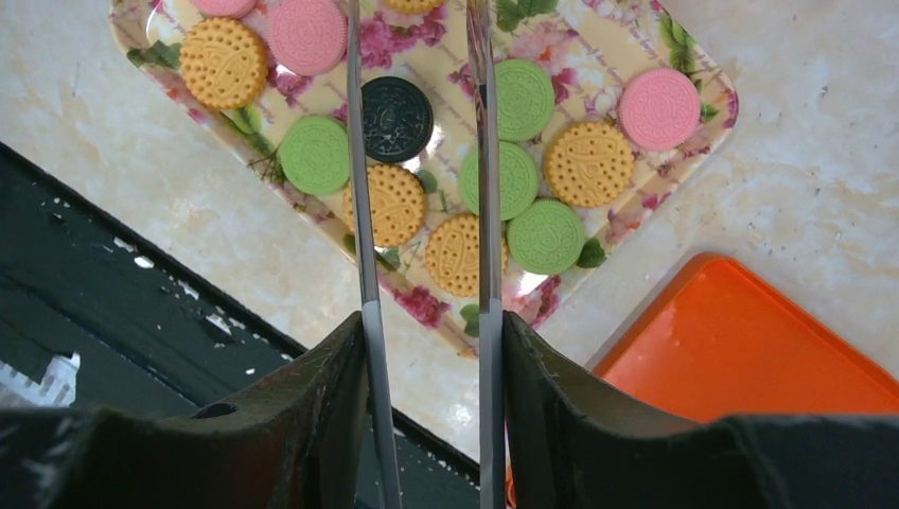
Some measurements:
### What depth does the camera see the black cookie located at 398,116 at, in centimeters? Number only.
25.1

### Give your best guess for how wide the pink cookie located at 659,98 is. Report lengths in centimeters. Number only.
4.6

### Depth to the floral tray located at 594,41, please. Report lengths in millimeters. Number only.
256

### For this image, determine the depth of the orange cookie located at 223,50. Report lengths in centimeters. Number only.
25.1

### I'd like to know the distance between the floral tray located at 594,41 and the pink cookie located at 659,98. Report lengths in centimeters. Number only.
4.8

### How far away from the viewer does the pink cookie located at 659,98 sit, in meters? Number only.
0.252

